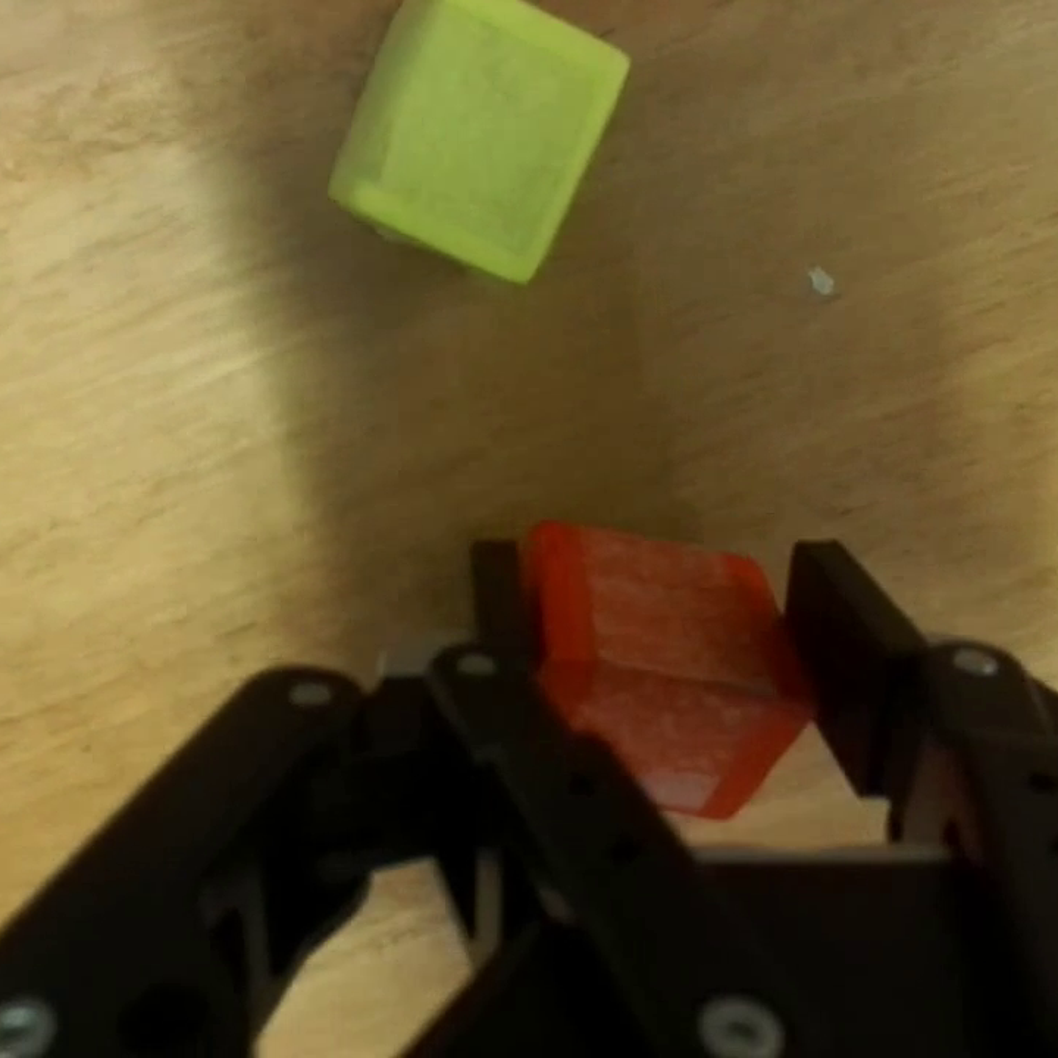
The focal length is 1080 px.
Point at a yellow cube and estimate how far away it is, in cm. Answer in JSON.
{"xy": [491, 140], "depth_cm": 14.0}
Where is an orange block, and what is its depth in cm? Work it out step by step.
Pixel: (682, 634)
Endpoints: (537, 526), (782, 754)
Apparent span = sqrt((782 - 537)^2 + (754 - 526)^2) = 335 px
True span ≈ 4.8 cm
Depth = focal length * true span / apparent span = 1080 * 4.8 / 335 = 15.5 cm
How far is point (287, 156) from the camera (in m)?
0.169
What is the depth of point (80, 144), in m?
0.168
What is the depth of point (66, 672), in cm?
18.8
